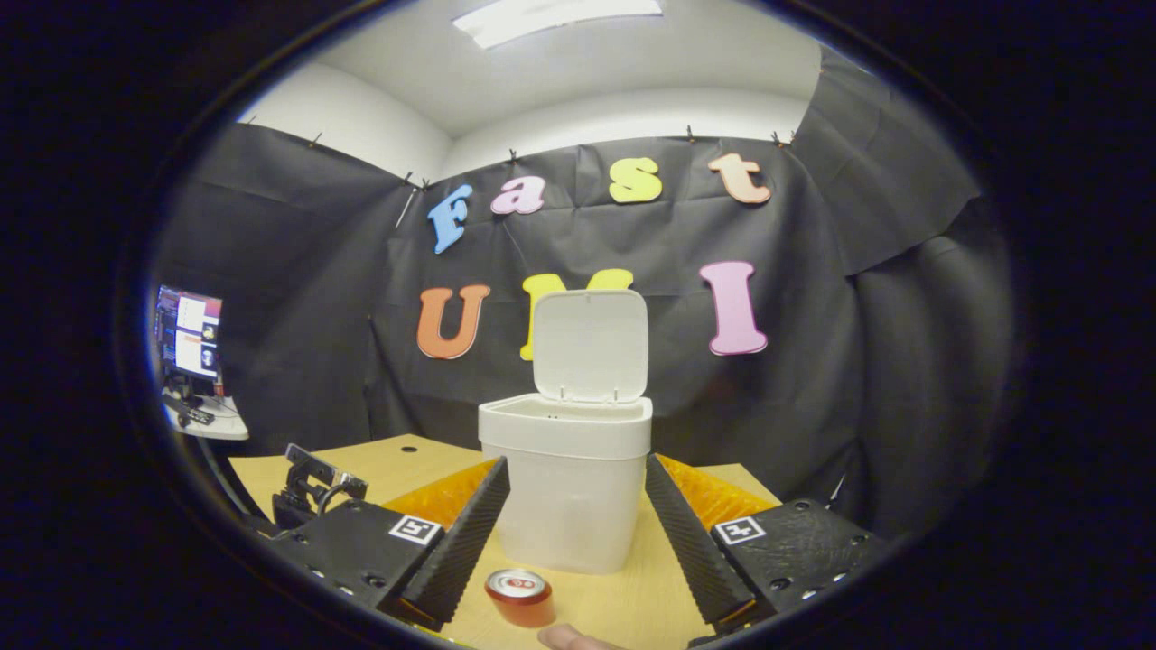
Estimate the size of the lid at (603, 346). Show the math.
Actual size ~ 19.4 cm
Edge pixels: (533, 346), (647, 346)
Size in pixels = 647 - 533 = 114 px
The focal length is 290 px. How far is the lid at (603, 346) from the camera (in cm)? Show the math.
Depth = focal length * actual size / size in pixels = 290 * 19.4 / 114 = 49.4 cm
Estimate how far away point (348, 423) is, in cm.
82.0
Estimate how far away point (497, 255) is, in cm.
96.8
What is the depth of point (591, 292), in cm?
46.3
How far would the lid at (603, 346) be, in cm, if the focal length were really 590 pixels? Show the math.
Depth = focal length * actual size / size in pixels = 590 * 19.4 / 114 = 100.4 cm
